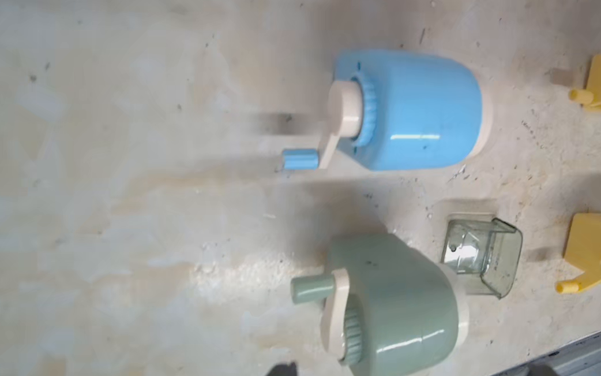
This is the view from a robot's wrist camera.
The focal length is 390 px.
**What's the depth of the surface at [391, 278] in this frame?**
It's about 8.5 in away.

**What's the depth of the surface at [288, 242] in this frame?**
It's about 10.3 in away.

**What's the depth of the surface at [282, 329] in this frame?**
It's about 11.0 in away.

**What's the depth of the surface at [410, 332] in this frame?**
It's about 8.0 in away.

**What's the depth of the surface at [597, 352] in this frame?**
It's about 14.7 in away.

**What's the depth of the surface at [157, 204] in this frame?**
It's about 9.4 in away.

